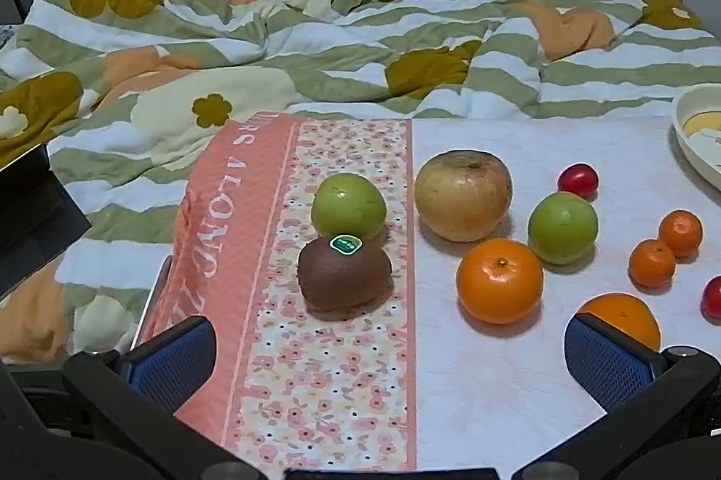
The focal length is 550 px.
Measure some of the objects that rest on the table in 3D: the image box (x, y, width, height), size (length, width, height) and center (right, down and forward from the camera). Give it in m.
1. orange fruit: [456, 238, 88, 86]; [0.055, 0.046, 0.044]; [0.090, 0.034, 0.353] m
2. brown kiwi: [297, 236, 96, 75]; [0.061, 0.037, 0.040]; [-0.010, 0.027, 0.371] m
3. orange fruit: [629, 239, 47, 50]; [0.031, 0.027, 0.028]; [0.211, 0.024, 0.361] m
4. orange fruit: [658, 210, 45, 47]; [0.031, 0.027, 0.031]; [0.248, 0.002, 0.376] m

